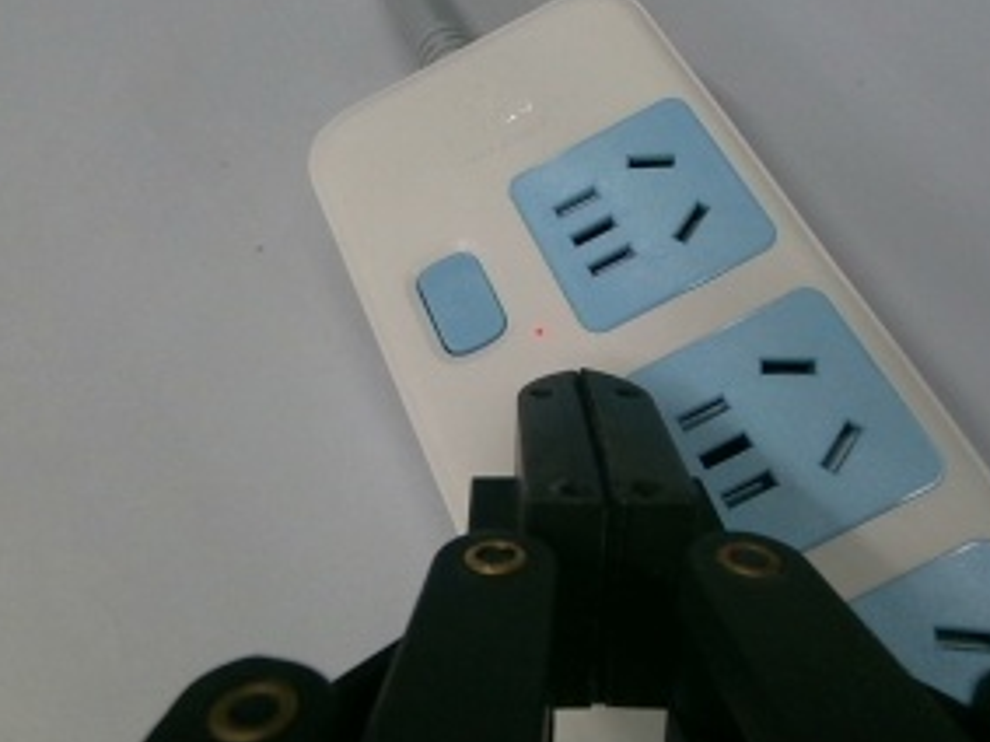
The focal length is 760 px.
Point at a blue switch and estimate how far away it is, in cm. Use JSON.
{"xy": [467, 316], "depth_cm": 12.5}
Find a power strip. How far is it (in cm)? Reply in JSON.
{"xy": [568, 229], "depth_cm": 12.7}
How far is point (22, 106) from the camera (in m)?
0.205
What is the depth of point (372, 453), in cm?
14.6
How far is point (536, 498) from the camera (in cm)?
7.6
